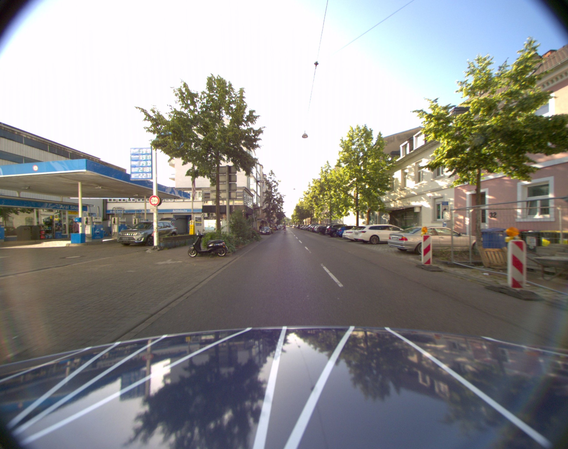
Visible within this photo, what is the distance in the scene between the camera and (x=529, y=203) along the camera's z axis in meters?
10.4

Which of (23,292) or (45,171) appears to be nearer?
(23,292)

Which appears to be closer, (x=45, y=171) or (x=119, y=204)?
(x=45, y=171)

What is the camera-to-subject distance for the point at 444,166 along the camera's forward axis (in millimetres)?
8504

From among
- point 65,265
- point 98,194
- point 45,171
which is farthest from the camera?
point 98,194

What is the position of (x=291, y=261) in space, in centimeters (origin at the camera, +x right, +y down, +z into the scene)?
(28, 158, 903)

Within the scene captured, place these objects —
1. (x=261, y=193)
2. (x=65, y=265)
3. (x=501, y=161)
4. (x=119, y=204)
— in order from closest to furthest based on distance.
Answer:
(x=501, y=161) → (x=65, y=265) → (x=119, y=204) → (x=261, y=193)

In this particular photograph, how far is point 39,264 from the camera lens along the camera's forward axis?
7934 millimetres

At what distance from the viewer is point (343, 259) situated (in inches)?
368

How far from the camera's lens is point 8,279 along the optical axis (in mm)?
5763

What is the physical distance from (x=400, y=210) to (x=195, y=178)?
2072 cm

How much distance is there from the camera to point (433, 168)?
324 inches

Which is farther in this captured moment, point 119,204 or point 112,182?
point 119,204

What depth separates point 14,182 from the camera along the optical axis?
12059mm

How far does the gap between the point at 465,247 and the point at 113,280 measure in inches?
564

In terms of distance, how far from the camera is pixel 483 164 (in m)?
7.05

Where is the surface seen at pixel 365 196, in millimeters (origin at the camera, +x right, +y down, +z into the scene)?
(7739, -2914, 19188)

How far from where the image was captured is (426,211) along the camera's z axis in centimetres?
1765

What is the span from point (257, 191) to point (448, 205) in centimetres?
3756

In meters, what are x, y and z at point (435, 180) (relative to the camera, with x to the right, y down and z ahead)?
(12.47, -3.81, 16.50)

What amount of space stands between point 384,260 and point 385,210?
47.5 ft

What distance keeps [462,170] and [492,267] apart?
350cm

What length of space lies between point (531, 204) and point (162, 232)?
74.2ft
